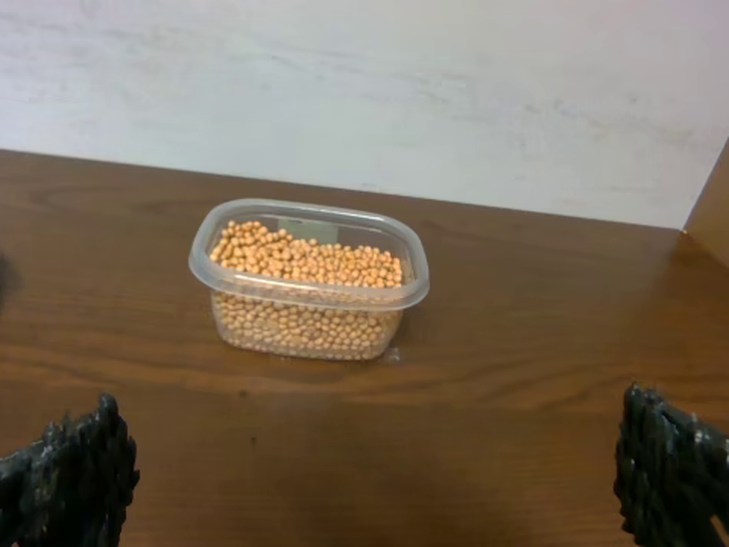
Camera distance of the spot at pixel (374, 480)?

About 28.1 centimeters.

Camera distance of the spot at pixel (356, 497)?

About 27.0 centimeters.

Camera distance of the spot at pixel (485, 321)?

About 43.3 centimeters.

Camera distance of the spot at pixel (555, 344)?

About 42.2 centimeters.

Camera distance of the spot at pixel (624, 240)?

About 64.1 centimeters.

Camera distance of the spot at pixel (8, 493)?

About 6.8 centimeters.

